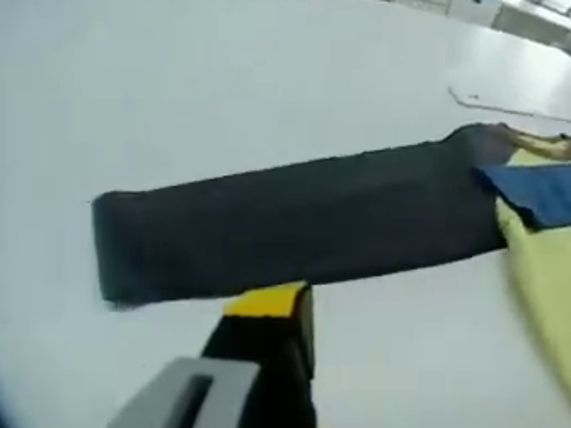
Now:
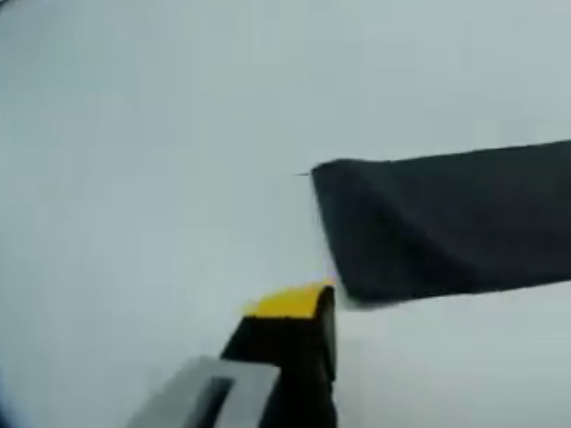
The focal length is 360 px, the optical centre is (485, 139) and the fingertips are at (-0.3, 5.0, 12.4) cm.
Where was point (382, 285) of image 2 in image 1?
[131, 294]
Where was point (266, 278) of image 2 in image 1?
[40, 303]
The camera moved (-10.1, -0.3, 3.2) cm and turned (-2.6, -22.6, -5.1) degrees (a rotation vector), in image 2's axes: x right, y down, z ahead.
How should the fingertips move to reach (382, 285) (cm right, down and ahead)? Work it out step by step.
Same point in image 1: (131, 294)
Lens distortion: too large to triangulate
Depth by eye ≈ 15.1 cm
Right of the camera ≈ -4.7 cm
Down from the camera ≈ 6.7 cm
From the fingertips = (right, down, depth) − fingertips = (-4.7, 6.7, 15.1) − (-0.3, 5.0, 12.4) = (-4.4, 1.7, 2.7) cm
Between the fingers? no
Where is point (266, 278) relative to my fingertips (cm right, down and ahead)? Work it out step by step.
Same point in image 1: (40, 303)
Lens distortion: too large to triangulate
Depth by eye ≈ 13.4 cm
Right of the camera ≈ -10.1 cm
Down from the camera ≈ 6.4 cm
From the fingertips = (right, down, depth) − fingertips = (-10.1, 6.4, 13.4) − (-0.3, 5.0, 12.4) = (-9.8, 1.4, 1.0) cm
Between the fingers? no
